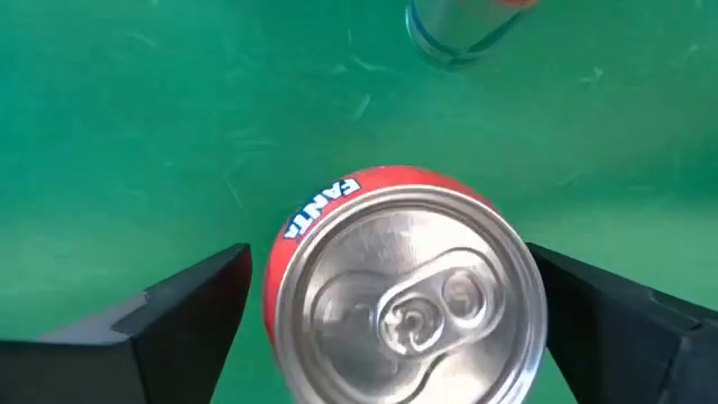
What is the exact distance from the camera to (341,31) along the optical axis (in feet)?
0.65

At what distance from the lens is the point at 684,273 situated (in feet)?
0.68

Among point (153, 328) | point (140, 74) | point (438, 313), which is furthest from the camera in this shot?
point (140, 74)

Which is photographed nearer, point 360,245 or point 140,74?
point 360,245

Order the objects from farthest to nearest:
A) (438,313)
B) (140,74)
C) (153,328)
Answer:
(140,74) > (438,313) > (153,328)

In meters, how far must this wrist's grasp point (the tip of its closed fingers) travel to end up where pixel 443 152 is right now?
0.11

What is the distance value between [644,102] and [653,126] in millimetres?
14

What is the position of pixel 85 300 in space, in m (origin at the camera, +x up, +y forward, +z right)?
(-0.051, 0.189, -0.143)

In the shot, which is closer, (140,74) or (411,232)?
(411,232)

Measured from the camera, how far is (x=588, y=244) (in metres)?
0.20

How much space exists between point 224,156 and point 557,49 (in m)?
0.19

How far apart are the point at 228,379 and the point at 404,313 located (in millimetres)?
153

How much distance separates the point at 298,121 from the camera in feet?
0.64

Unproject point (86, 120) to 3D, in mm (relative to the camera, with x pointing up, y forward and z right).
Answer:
(43, 190, -143)

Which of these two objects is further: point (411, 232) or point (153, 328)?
point (411, 232)

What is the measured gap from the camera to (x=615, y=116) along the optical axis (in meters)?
0.20

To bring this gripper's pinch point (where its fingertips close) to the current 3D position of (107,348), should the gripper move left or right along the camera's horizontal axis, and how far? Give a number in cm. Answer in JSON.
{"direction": "left", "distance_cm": 4.7}

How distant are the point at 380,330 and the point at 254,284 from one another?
0.13 m

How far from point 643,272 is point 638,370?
17.7cm

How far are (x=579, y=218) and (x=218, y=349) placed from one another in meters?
0.20

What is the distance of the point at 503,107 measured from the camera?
0.20 m

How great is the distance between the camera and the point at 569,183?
0.666 feet

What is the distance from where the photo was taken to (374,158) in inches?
7.78

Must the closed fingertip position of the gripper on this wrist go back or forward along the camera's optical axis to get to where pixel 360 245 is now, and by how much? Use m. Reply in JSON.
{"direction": "back", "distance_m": 0.026}

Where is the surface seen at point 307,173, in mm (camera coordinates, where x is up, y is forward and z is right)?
(16, 195, -27)

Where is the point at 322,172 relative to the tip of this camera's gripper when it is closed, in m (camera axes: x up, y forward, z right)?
(0.035, 0.087, -0.030)

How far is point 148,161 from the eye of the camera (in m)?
0.19
